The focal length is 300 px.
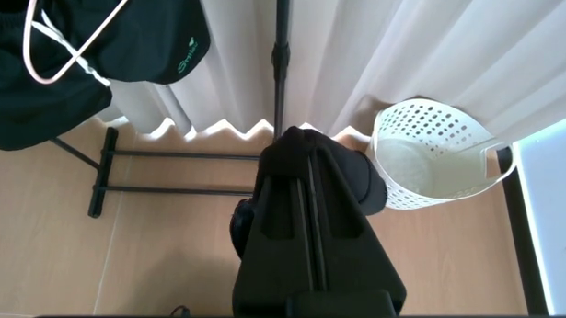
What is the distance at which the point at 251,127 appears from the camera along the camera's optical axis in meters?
1.351

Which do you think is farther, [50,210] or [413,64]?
[50,210]

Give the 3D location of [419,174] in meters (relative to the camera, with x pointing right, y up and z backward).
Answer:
(0.599, -0.066, -1.326)

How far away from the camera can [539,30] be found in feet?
2.422

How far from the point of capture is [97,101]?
27.10 inches

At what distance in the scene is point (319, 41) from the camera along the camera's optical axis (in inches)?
34.79

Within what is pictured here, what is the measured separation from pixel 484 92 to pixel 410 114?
25.7 cm

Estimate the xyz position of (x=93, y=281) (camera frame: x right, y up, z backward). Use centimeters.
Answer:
(-74.2, -48.1, -115.2)

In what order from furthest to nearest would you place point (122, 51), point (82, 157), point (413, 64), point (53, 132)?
1. point (82, 157)
2. point (413, 64)
3. point (53, 132)
4. point (122, 51)

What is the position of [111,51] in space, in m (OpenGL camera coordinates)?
(-0.336, 0.212, -0.578)

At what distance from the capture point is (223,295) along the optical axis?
1.159 metres

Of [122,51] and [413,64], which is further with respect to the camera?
[413,64]

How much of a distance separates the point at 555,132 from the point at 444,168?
1.277ft

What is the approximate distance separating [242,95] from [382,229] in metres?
0.797

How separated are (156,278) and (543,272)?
58.03 inches

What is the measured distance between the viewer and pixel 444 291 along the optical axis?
1.199m

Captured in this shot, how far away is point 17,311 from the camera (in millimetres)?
1103

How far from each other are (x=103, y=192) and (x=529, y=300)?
1.782 meters

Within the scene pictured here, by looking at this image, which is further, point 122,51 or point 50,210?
point 50,210

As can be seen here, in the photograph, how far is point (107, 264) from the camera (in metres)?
1.177

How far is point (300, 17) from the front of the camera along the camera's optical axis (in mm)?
722

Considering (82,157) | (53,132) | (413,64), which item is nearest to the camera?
(53,132)

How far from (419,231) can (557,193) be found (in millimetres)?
490
